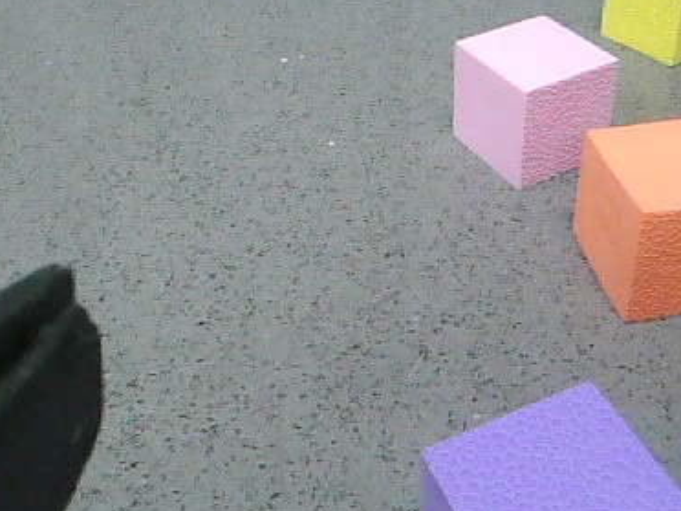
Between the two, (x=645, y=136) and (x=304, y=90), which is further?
(x=304, y=90)

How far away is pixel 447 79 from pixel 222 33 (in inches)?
6.46

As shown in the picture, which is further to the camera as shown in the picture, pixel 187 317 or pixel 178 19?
pixel 178 19

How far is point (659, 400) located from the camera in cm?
34.9

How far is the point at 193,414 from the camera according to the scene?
360 mm

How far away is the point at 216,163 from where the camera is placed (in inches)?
19.19

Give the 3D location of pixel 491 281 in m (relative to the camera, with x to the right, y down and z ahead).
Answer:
(0.068, 0.012, 0.405)

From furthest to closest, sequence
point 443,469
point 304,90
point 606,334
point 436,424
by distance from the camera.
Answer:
point 304,90
point 606,334
point 436,424
point 443,469

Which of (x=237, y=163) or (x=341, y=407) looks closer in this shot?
(x=341, y=407)

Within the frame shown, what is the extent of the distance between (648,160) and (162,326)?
21.8 centimetres

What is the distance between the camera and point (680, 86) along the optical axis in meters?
0.525

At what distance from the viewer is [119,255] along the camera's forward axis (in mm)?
434

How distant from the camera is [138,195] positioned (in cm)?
47.0

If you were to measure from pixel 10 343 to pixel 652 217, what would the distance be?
0.298m

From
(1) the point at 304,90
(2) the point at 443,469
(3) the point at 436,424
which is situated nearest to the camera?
(2) the point at 443,469

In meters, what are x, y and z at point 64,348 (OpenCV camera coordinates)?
(-0.027, 0.009, 0.093)

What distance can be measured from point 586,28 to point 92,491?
0.427m

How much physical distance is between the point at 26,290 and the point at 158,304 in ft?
1.057

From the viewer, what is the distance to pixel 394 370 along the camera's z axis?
0.370 m

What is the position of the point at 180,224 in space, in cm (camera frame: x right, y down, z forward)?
(-7.8, -1.6, 45.0)

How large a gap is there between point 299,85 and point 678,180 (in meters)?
0.263

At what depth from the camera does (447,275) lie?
16.11 inches

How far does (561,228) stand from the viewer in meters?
0.430
